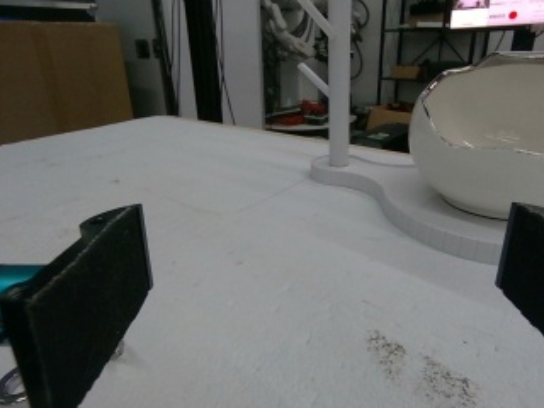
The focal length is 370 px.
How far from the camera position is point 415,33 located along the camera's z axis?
282.4 centimetres

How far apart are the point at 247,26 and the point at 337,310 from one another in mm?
2582

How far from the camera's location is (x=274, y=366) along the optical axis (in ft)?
0.53

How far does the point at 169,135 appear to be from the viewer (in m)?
0.59

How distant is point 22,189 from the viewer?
38.8cm

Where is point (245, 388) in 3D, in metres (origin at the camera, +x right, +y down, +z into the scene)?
(-0.011, 0.077, 0.154)

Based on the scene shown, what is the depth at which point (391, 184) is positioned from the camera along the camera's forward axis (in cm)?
32.4

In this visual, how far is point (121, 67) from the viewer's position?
184.4 cm

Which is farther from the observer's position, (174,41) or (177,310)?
(174,41)

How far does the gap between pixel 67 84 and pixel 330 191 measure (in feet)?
5.75

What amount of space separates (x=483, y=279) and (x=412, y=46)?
10.167 ft

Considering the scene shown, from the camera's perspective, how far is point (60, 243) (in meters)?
0.28

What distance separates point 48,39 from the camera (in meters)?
1.59

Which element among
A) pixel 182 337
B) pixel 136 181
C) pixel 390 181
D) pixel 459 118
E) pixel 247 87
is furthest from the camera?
pixel 247 87

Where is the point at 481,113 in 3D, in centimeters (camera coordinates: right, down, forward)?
(16.4, -7.1, 28.3)

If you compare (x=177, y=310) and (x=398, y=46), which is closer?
(x=177, y=310)

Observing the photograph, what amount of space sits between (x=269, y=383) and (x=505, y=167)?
18.8 centimetres

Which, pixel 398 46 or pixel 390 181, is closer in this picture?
pixel 390 181

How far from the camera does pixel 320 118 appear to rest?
10.463ft

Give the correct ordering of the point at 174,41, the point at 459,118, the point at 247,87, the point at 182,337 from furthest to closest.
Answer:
the point at 247,87, the point at 174,41, the point at 459,118, the point at 182,337

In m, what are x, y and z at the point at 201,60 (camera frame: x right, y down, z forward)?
(-0.291, -0.596, 1.536)

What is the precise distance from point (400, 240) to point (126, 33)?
7.178 feet

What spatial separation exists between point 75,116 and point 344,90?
174.5 cm
